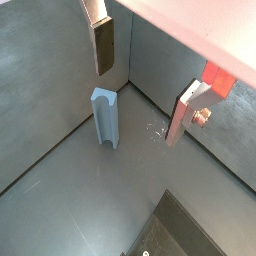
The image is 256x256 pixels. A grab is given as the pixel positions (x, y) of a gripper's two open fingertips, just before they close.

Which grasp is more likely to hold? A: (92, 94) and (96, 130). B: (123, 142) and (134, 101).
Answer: A

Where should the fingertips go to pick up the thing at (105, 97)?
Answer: [[81, 112], [129, 111]]

